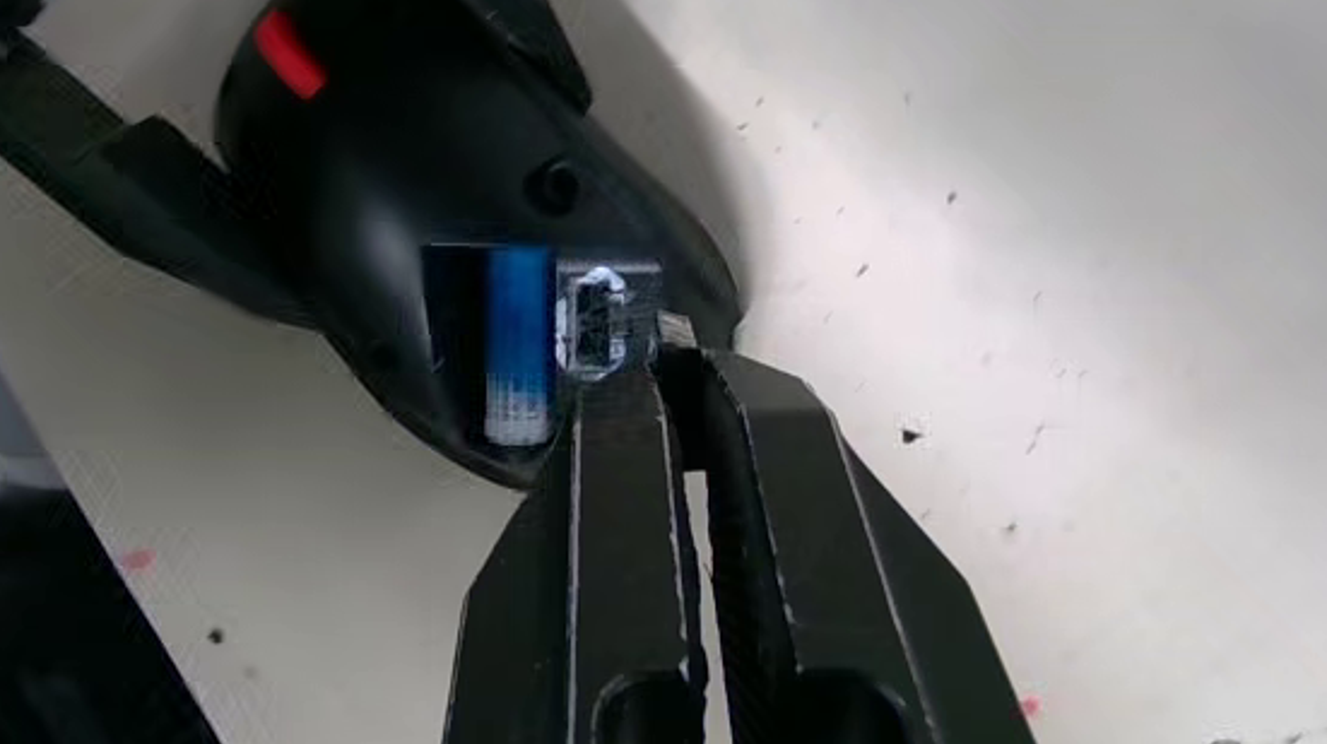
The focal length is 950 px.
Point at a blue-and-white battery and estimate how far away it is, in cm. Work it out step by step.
Position in the image: (518, 357)
Edges: (518, 446), (521, 246)
Size in pixels = √((521 - 518)² + (446 - 246)²) = 200 px
Physical size ≈ 3.2 cm
Depth = focal length · physical size / size in pixels = 950 · 3.2 / 200 = 15.2 cm
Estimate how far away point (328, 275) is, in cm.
15.9
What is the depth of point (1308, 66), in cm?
13.8
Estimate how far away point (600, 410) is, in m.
0.082
